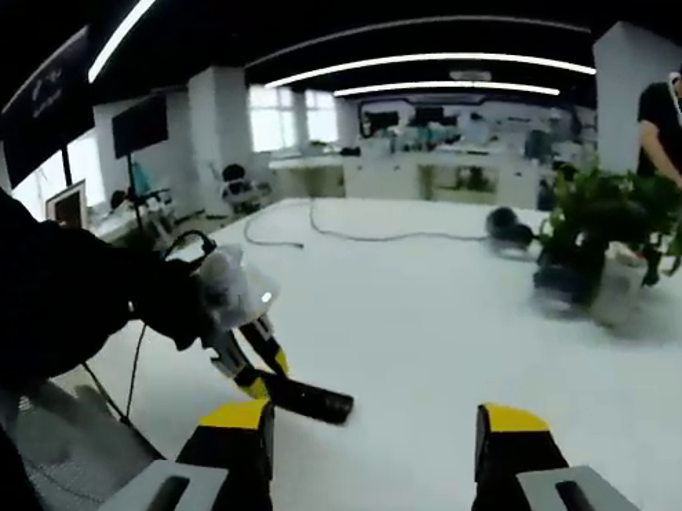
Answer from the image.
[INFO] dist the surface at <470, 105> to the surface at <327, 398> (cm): 460.1
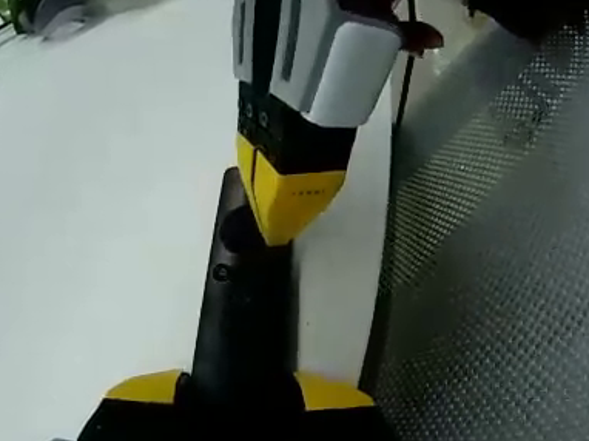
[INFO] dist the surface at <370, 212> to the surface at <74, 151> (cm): 20.4
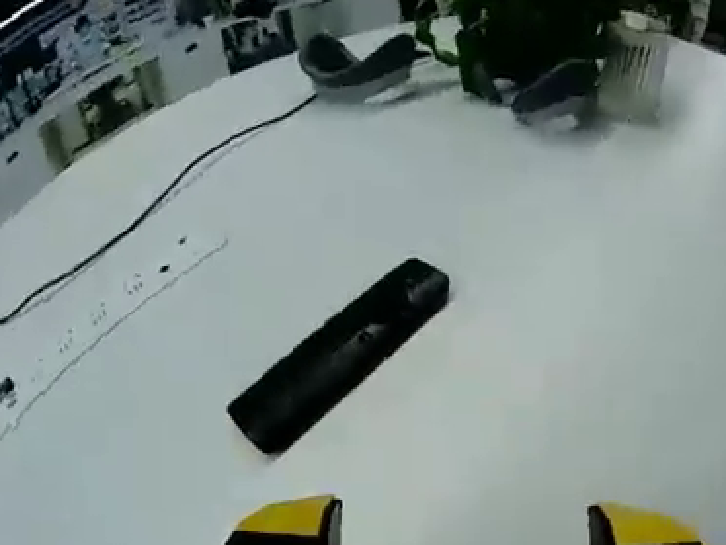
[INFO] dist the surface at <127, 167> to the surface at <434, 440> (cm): 58.4
